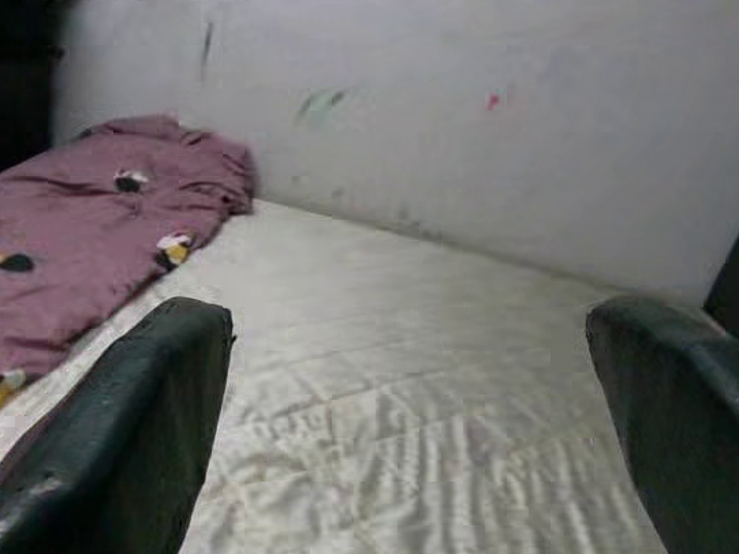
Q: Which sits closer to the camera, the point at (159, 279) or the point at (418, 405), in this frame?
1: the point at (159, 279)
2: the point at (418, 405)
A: 2: the point at (418, 405)
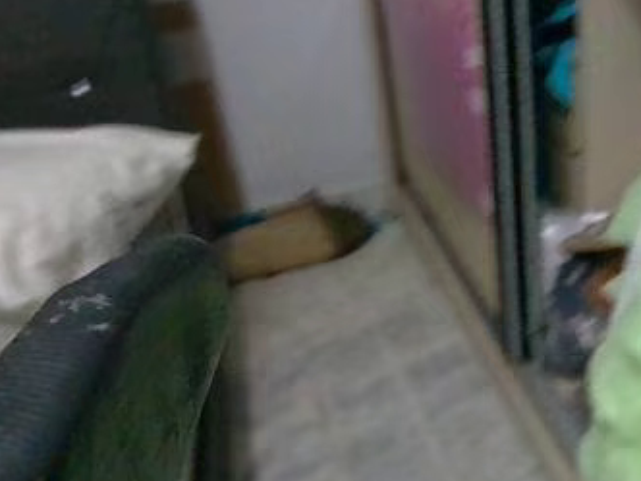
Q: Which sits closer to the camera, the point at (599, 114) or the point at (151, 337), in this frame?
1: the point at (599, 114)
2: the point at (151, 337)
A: 2: the point at (151, 337)
